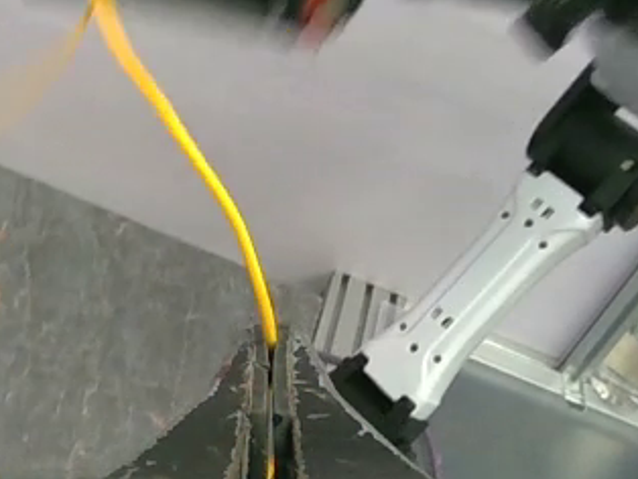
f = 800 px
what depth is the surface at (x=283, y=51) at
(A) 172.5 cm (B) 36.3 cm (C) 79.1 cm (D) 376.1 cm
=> (C)
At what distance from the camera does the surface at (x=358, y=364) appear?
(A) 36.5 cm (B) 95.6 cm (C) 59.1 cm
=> (C)
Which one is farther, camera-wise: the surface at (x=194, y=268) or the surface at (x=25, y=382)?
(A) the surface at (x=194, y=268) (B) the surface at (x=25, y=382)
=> (A)
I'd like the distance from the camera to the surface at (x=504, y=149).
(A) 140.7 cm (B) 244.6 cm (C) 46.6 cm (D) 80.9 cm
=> (D)
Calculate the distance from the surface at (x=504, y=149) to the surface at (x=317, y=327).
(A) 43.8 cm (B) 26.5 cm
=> (B)
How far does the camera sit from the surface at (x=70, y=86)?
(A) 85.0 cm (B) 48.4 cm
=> (A)
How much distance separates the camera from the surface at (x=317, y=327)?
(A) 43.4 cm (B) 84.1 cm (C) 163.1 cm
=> (B)
